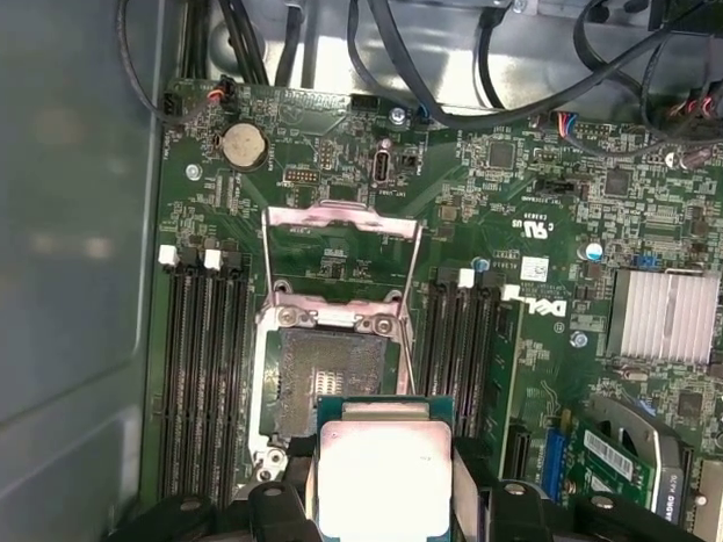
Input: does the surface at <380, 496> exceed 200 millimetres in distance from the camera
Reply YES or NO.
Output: NO
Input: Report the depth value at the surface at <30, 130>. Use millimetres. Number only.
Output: 137
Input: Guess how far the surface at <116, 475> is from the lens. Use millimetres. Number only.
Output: 218
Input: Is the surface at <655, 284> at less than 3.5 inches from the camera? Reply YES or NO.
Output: NO
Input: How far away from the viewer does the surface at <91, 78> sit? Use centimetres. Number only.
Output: 16.5
